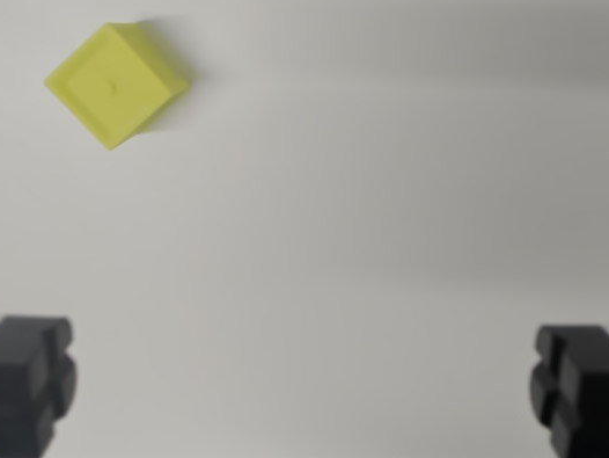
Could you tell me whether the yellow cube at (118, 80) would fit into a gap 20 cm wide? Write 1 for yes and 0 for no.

1

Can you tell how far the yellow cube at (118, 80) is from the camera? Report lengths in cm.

In this image, the depth of the yellow cube at (118, 80) is roughly 34.9 cm.

